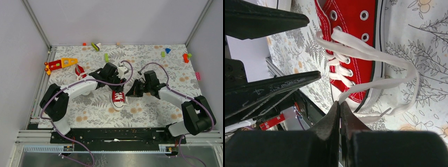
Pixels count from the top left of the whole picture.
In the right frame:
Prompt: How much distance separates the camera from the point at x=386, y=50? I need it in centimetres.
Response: Around 18.1 cm.

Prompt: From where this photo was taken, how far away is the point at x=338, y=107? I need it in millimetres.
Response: Around 121 mm.

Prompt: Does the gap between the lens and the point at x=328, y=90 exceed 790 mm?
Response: No.

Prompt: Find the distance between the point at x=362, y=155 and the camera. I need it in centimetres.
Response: Around 3.0 cm.

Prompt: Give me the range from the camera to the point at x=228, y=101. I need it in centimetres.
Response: Around 10.1 cm.

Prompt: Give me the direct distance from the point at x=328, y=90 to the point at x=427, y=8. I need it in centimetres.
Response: Around 24.0 cm.

